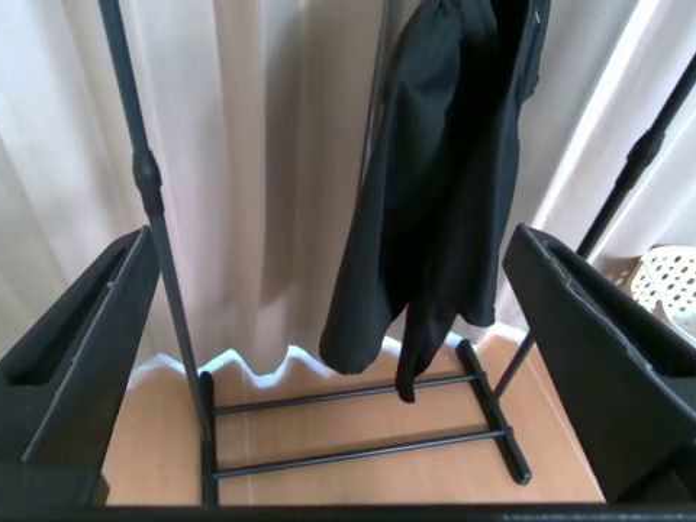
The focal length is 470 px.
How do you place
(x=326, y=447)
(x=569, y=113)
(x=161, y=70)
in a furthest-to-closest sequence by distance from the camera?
(x=326, y=447) > (x=569, y=113) > (x=161, y=70)

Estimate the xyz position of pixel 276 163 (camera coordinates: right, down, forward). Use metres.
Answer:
(-0.133, -0.179, 0.852)

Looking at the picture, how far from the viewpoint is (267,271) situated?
3.405 feet

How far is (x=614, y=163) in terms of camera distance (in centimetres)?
102.2

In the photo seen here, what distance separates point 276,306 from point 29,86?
696 mm

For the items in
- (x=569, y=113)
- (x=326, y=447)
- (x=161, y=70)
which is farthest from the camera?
(x=326, y=447)

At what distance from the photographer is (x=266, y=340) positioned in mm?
1236

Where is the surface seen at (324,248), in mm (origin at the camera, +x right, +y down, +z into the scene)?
(-57, -28, 1070)

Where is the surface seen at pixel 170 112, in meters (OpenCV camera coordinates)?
(-0.297, -0.248, 0.756)

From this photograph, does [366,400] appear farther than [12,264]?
Yes

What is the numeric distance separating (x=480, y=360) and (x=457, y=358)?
71 millimetres

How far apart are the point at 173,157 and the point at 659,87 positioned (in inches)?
34.95

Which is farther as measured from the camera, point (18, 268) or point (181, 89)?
point (18, 268)

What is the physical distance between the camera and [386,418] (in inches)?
50.46

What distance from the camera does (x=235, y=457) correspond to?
46.67 inches

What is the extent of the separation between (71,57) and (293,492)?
103.3cm

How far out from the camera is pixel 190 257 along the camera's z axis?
39.74 inches

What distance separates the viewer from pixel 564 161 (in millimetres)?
994

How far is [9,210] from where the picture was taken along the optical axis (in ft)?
2.792

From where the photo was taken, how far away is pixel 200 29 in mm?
670

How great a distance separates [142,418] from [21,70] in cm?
95.3

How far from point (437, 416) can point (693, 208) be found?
778 mm
